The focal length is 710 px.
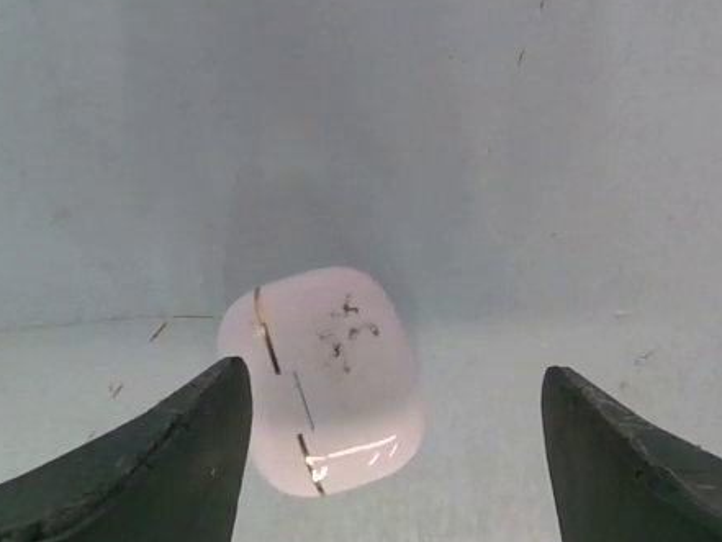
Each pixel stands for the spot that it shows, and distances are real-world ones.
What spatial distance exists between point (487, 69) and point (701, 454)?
116mm

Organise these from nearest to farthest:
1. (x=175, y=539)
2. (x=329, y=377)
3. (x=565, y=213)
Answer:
(x=175, y=539)
(x=329, y=377)
(x=565, y=213)

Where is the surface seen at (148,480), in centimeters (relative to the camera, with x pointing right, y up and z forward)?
(-2.9, -2.9, 9.7)

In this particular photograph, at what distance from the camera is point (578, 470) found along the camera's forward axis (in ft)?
0.375

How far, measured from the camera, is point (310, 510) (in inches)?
7.50

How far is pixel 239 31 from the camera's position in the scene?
180mm

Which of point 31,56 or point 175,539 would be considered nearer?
point 175,539

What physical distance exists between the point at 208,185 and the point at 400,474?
9.2 cm

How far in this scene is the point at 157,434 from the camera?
0.106 meters

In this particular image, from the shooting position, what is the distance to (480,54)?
0.590 ft

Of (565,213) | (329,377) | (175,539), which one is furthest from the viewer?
(565,213)

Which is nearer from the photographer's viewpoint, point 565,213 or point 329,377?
point 329,377

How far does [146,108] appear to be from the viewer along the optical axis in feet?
0.596

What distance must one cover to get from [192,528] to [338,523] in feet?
0.265

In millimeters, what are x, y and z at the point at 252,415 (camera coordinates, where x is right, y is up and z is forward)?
(-25, -34, 166)

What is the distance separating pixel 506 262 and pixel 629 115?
0.163 feet

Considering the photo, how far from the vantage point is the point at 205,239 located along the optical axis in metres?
0.184

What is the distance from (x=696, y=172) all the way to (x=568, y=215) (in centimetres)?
3.6

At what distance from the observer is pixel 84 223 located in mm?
184

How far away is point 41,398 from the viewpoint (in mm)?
188

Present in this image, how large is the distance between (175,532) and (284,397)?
0.186 feet

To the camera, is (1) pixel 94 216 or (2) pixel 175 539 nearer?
(2) pixel 175 539

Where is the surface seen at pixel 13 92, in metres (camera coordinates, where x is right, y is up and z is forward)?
(-0.086, 0.044, 0.182)
